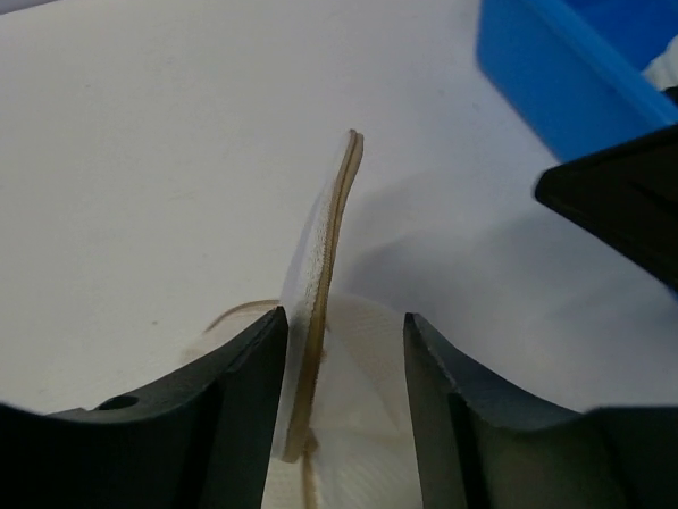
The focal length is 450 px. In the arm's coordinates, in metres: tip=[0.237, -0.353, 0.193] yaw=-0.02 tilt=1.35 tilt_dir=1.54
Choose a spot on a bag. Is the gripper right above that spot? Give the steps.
Bag: pixel (352, 377)
Spot straight below the gripper: (346, 406)
Gap right in the picture ≈ 0.004 m
Gap up in the picture ≈ 0.020 m
Picture right, in the arm's axes = (cos(yaw), sin(yaw)) = (cos(-0.02), sin(-0.02)) = (1.000, -0.020)
Picture up, in the arm's axes = (-sin(yaw), cos(yaw)) = (0.020, 1.000)
Move = gap right * picture right + gap up * picture up = 0.004 * (1.000, -0.020) + 0.020 * (0.020, 1.000) = (0.004, 0.020) m
Target = tip + move = (0.237, -0.353) + (0.004, 0.020) = (0.241, -0.333) m
Length of the move = sqrt(0.004^2 + 0.020^2) = 0.02040 m
Lined up (within 0.02 m)? 0.02040 >= 0.02, so no
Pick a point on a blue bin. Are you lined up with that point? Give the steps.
Blue bin: pixel (566, 55)
Spot straight below the gripper: (346, 406)
Gap right in the picture ≈ 0.155 m
Gap up in the picture ≈ 0.232 m
Picture right, in the arm's axes = (cos(yaw), sin(yaw)) = (cos(-0.02), sin(-0.02)) = (1.000, -0.020)
Picture up, in the arm's axes = (-sin(yaw), cos(yaw)) = (0.020, 1.000)
Move = gap right * picture right + gap up * picture up = 0.155 * (1.000, -0.020) + 0.232 * (0.020, 1.000) = (0.160, 0.229) m
Target = tip + move = (0.237, -0.353) + (0.160, 0.229) = (0.397, -0.124) m
Length of the move = sqrt(0.160^2 + 0.229^2) = 0.279 m
Lined up (within 0.02 m)? 0.279 >= 0.02, so no
